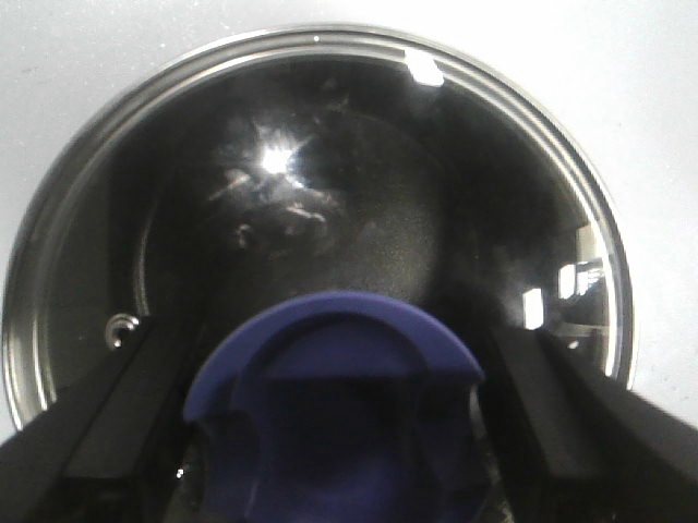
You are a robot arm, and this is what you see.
Input: Along the viewing direction, how far away is the spot at pixel (296, 406)? A rough figure will do.
Output: Roughly 4 inches from the viewpoint.
Input: Could you estimate how much farther the spot at pixel (285, 136) is from the camera than the spot at pixel (634, 398)? A rough figure will do.
Output: It's 4 inches farther away.
Input: Guess how far the spot at pixel (232, 137) is from the lens. A rough figure will do.
Output: Close to 7 inches.
Input: The spot at pixel (455, 308) closer than the spot at pixel (344, 400)? (yes/no)
Output: No.
